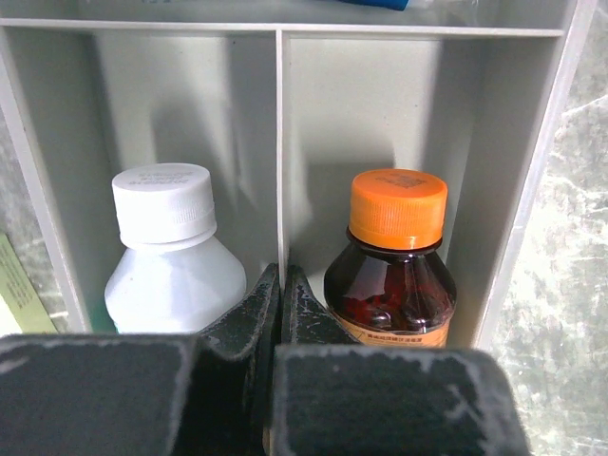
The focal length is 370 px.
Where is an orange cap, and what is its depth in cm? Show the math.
Pixel: (397, 204)
Endpoints: (351, 206), (444, 212)
Apparent size = sqrt((444 - 351)**2 + (212 - 206)**2) = 93 px
Physical size ~ 2.6 cm
Depth = focal length * physical size / apparent size = 370 * 2.6 / 93 = 10.3 cm
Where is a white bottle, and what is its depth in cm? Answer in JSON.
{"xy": [176, 280], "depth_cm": 10.5}
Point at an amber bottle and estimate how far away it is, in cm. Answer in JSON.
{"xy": [389, 284], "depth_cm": 10.7}
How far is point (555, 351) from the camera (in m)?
0.337
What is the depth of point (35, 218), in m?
0.301
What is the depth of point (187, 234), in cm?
10.4
